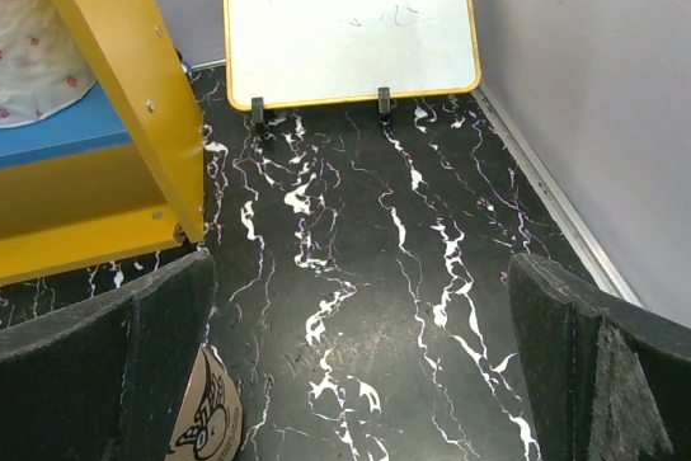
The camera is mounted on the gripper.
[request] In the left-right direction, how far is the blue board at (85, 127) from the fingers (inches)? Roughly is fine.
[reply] Approximately 9 inches to the left.
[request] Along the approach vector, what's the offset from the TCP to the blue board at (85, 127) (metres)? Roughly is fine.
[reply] 0.21 metres or so.
